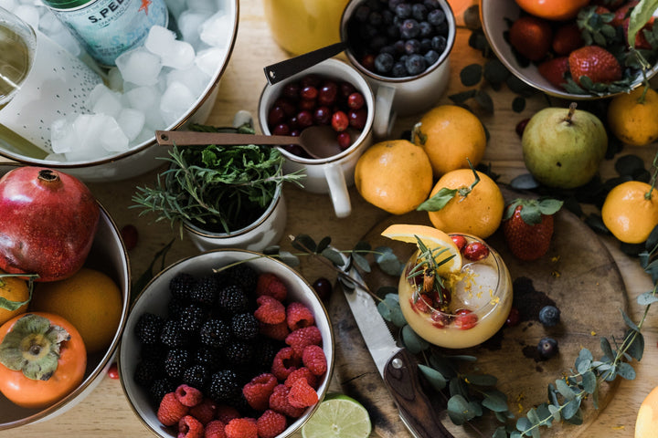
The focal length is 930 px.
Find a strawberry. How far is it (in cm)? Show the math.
Location: (529, 226)
Edge pixels: (519, 258), (538, 200)
Size in the image = sqrt((538 - 519)**2 + (258 - 200)**2) = 61 px
Physical size ~ 4.9 cm
Depth = focal length * physical size / size in the image = 930 * 4.9 / 61 = 74.7 cm
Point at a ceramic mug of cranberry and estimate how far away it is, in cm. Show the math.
Location: (346, 124)
Edge pixels: (310, 67), (344, 215)
Size in the image = sqrt((344 - 310)**2 + (215 - 67)**2) = 152 px
Physical size ~ 12.5 cm
Depth = focal length * physical size / size in the image = 930 * 12.5 / 152 = 76.5 cm
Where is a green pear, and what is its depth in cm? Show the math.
Location: (564, 146)
Edge pixels: (524, 158), (607, 134)
Size in the image = sqrt((607 - 524)**2 + (158 - 134)**2) = 86 px
Physical size ~ 7.0 cm
Depth = focal length * physical size / size in the image = 930 * 7.0 / 86 = 75.7 cm
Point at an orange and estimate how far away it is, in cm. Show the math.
Location: (84, 305)
Edge pixels: (39, 283), (118, 325)
Size in the image = sqrt((118 - 39)**2 + (325 - 283)**2) = 89 px
Physical size ~ 6.9 cm
Depth = focal length * physical size / size in the image = 930 * 6.9 / 89 = 72.1 cm
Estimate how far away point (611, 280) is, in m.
0.750
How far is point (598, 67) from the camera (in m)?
0.749
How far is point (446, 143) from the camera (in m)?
0.761
